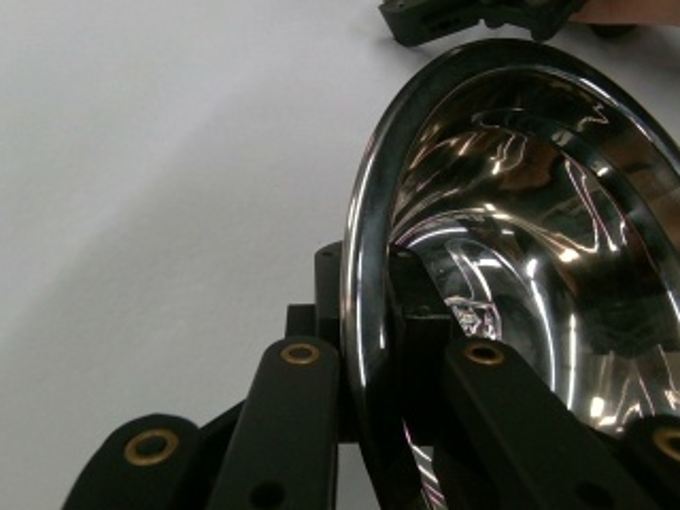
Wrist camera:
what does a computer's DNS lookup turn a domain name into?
an IP address
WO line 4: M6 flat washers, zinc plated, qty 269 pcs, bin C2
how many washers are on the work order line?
269 pcs
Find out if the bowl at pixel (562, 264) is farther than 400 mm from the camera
no
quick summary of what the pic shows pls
A black gripper has its jaws on either side of the rim of a shiny metal bowl, with a plain whitish surface behind and another black part at the top.
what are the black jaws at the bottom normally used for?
gripping and holding objects
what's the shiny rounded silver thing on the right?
It's a polished metal bowl.
